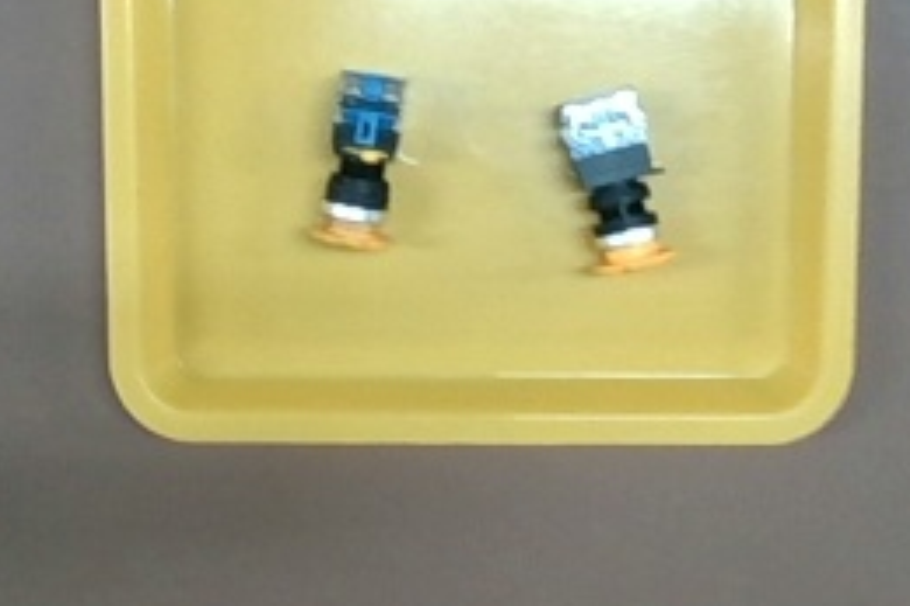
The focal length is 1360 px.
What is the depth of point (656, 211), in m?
0.624
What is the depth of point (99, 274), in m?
0.638
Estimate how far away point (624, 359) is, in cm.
63.3
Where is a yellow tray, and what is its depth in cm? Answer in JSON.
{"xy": [141, 320], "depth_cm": 61.7}
